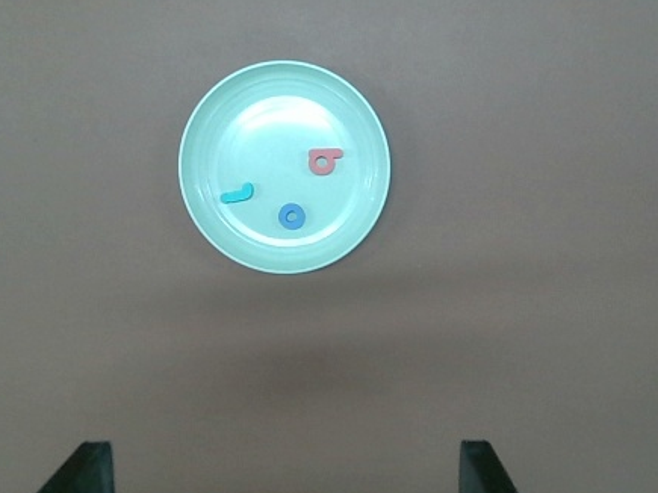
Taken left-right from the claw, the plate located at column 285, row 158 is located 0.029 metres to the left.
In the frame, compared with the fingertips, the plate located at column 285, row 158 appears higher.
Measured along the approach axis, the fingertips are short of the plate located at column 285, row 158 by 0.411 metres.
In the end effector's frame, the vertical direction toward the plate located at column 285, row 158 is up.
